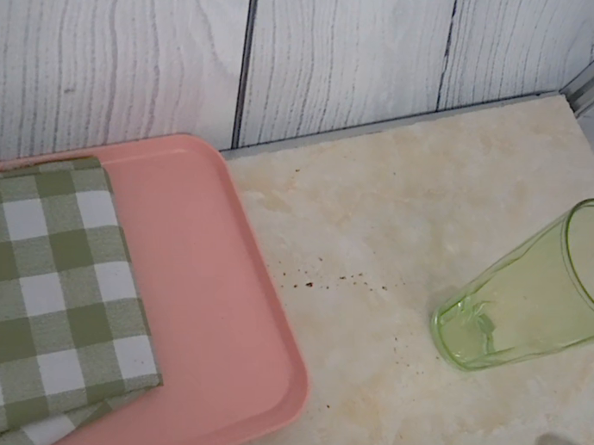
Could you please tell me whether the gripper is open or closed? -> Can't tell; the gripper isn't clearly visible.
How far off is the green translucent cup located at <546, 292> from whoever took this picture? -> about 39.6 centimetres
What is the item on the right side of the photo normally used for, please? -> It is normally used for holding drinks.
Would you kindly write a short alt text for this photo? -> A pink tray with a folded checked cloth sits near a green translucent cup on a countertop scattered with dark crumbs.
